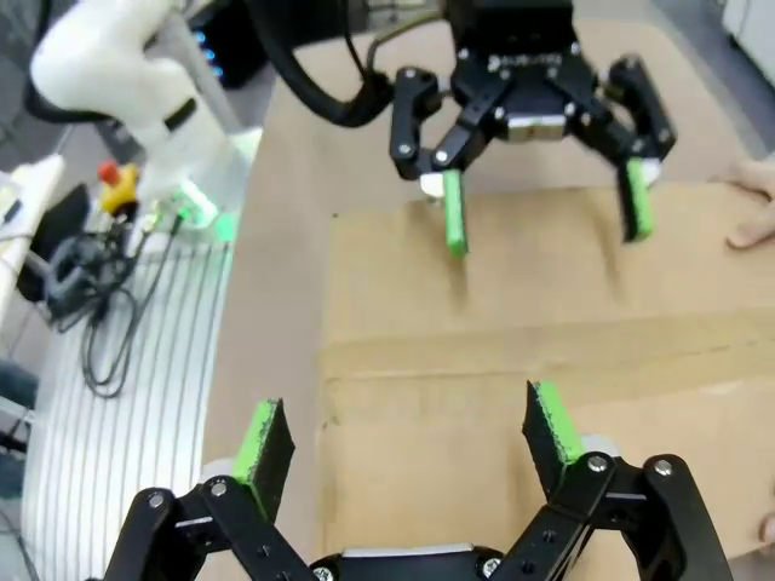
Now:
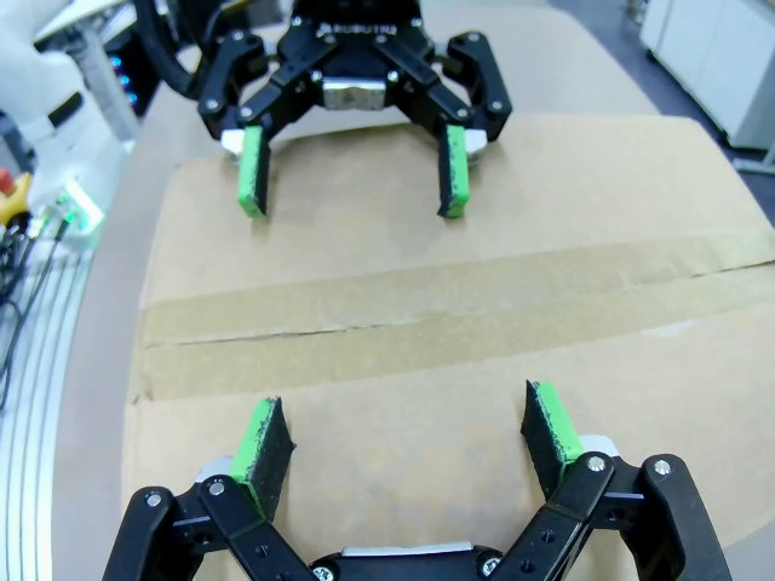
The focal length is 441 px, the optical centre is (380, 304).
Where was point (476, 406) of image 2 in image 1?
hidden
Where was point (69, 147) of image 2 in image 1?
[183, 148]
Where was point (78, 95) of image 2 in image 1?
[192, 100]
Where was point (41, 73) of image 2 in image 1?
[157, 82]
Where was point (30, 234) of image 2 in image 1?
[143, 226]
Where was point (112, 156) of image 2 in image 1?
[225, 156]
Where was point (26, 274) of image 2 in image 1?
[137, 263]
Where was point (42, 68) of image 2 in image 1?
[158, 77]
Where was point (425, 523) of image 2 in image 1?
hidden
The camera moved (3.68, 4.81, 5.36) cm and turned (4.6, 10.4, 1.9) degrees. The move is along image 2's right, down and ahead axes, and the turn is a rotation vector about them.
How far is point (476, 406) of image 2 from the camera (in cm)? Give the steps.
Same point in image 1: hidden, so can't triangulate
Estimated depth ~ 15.1 cm
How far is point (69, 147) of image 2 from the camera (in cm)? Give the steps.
Same point in image 1: (183, 148)
Lens distortion: too large to triangulate
Estimated depth ~ 49.0 cm
